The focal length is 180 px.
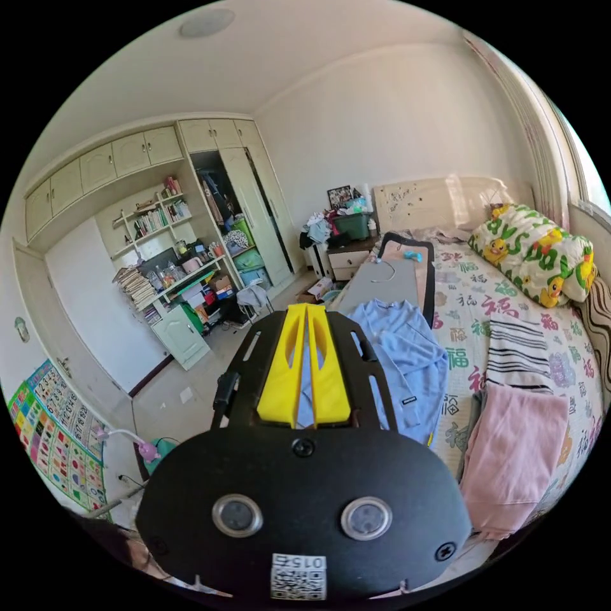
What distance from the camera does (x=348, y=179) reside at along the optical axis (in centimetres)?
228.1

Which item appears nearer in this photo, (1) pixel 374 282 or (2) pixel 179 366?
(1) pixel 374 282

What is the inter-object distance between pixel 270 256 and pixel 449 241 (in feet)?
8.837

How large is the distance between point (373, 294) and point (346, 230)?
1.535 meters

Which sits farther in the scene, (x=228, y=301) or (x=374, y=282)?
(x=228, y=301)

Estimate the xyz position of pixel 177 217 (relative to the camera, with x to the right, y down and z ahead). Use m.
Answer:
(-2.072, -1.501, 2.229)

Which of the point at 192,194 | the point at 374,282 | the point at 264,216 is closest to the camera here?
the point at 374,282

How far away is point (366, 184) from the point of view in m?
2.142

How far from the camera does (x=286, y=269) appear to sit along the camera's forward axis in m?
3.396

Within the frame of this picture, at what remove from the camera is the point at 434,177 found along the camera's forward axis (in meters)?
1.575

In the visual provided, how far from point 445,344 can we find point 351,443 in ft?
2.881

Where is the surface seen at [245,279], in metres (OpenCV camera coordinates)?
(-0.986, -0.511, 2.843)

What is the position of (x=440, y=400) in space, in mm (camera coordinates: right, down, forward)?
(475, 316, 480)

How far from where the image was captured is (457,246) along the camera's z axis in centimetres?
141.4

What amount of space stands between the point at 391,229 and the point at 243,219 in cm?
226.4

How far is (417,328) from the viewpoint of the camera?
782 mm

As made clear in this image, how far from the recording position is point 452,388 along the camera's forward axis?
1.622ft

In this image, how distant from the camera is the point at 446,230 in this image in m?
1.611

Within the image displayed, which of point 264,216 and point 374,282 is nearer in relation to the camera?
point 374,282

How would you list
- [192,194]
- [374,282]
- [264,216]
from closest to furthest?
[374,282]
[192,194]
[264,216]

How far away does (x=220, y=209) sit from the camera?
2262 mm

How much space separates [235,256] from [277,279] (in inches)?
34.54

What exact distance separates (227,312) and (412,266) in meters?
2.733
